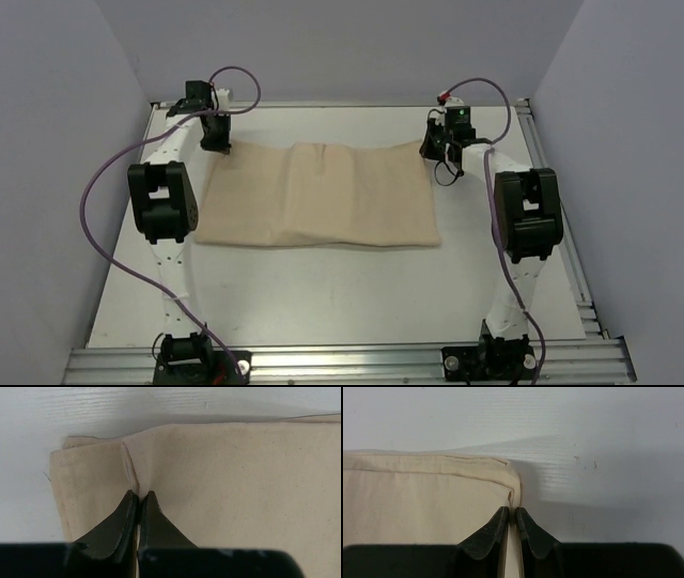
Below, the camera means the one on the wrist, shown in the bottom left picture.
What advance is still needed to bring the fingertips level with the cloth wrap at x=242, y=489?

18 millimeters

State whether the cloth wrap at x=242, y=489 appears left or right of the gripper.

right

